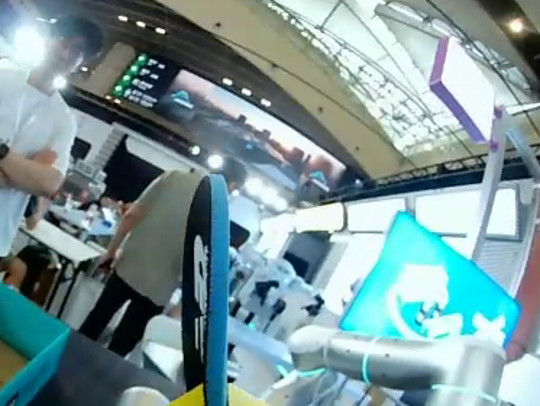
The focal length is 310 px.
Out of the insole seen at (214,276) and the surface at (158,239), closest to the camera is the insole seen at (214,276).
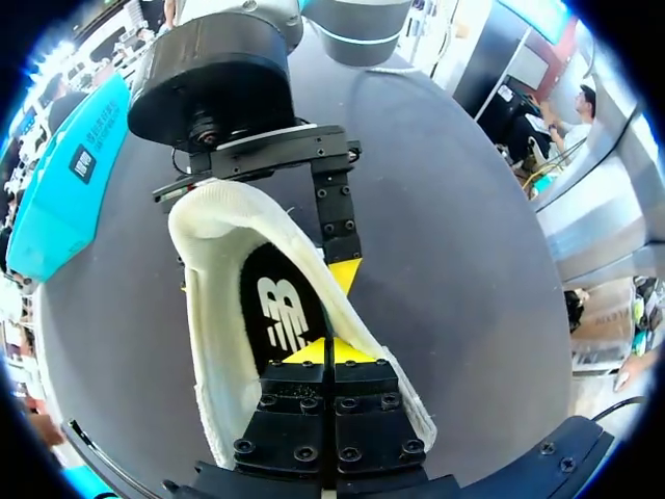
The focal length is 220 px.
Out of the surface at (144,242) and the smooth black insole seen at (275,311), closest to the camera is the smooth black insole seen at (275,311).
